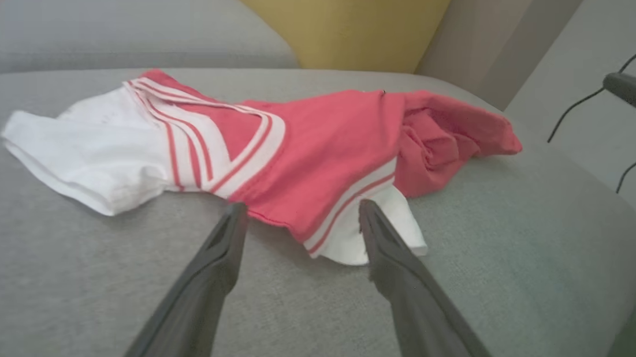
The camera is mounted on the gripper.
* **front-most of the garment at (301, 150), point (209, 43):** garment at (301, 150)
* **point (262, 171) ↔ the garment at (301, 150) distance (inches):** 1.1
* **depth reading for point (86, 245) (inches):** 5.9
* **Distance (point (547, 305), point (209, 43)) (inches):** 23.6
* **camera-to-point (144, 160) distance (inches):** 7.4
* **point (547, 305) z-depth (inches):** 9.2
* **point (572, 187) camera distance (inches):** 15.3
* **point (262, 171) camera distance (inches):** 7.1
